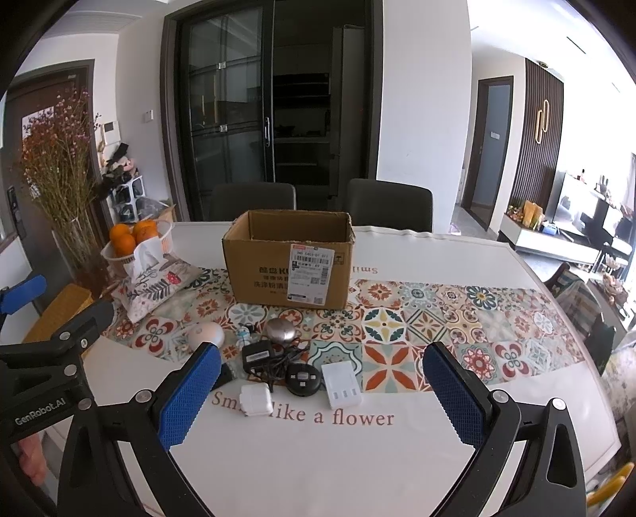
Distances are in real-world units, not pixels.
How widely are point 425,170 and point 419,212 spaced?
730mm

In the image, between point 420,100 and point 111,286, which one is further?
point 420,100

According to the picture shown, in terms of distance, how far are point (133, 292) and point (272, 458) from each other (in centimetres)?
44.1

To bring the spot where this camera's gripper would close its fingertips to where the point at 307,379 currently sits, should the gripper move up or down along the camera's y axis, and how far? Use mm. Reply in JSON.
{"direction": "down", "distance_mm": 120}

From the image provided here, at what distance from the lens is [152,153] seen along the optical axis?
145.1cm

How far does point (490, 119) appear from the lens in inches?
99.83

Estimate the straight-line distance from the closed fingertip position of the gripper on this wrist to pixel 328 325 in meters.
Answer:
0.339

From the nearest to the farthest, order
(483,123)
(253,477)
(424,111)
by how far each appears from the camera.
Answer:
(253,477) < (424,111) < (483,123)

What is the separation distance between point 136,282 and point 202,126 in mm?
1583

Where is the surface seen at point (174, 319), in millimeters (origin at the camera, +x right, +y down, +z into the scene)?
(-319, 100, 459)

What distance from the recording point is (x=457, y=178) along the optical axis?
1431mm

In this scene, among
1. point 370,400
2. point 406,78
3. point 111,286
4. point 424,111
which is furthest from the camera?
point 424,111

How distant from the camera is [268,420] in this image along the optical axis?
1.005 feet

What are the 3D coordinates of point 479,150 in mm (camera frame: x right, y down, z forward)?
(2415, -1893, 2829)

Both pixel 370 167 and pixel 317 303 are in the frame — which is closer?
pixel 317 303

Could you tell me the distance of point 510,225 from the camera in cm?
208.5

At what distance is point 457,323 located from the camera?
0.461 metres

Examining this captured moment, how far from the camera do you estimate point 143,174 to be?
155.5 centimetres

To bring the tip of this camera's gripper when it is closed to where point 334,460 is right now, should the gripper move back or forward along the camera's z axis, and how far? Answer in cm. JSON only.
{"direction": "forward", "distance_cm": 13.1}

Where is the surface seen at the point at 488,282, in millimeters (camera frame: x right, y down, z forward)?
(471, 26, 577)

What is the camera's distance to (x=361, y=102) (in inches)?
54.82

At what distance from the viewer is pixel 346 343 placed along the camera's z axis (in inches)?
16.87

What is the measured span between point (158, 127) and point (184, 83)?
1.320 feet

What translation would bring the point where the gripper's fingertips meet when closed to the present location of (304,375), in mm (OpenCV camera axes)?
(-27, 116, 216)

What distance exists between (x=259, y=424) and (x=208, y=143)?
6.196 ft

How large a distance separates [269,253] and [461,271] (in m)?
0.530
